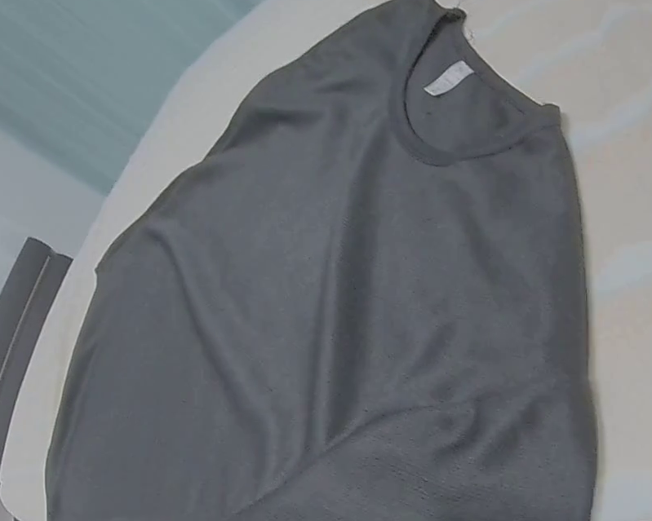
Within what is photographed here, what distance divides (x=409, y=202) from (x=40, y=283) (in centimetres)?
257.3

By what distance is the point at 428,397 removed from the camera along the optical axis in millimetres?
152

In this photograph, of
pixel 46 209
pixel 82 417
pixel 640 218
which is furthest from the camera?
pixel 46 209

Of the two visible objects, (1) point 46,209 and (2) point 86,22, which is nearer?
(2) point 86,22

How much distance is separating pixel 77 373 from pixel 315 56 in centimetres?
47.3

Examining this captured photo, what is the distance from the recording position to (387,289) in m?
0.202

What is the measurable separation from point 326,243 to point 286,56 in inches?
17.29

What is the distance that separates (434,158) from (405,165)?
20 millimetres

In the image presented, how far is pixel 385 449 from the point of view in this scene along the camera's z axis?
0.151 meters

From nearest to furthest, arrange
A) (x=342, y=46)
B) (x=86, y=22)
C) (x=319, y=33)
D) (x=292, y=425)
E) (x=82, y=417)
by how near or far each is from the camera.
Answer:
1. (x=292, y=425)
2. (x=342, y=46)
3. (x=82, y=417)
4. (x=319, y=33)
5. (x=86, y=22)

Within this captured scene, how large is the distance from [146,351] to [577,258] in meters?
0.366

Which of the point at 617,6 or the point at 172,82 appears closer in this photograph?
the point at 617,6

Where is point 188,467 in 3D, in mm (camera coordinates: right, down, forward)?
(-92, 127, 249)

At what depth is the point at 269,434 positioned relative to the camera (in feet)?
0.672

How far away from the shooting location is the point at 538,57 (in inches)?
8.77

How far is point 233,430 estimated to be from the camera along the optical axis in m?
0.230

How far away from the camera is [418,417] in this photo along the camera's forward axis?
149 millimetres

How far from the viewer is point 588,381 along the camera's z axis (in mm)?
117

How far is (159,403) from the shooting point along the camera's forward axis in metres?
0.316

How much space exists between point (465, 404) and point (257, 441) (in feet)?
0.392

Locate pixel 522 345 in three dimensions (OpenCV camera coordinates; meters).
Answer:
(0.069, 0.029, 0.136)

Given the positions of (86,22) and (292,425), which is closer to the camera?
(292,425)

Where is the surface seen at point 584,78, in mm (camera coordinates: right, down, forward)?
(130, -101, 189)
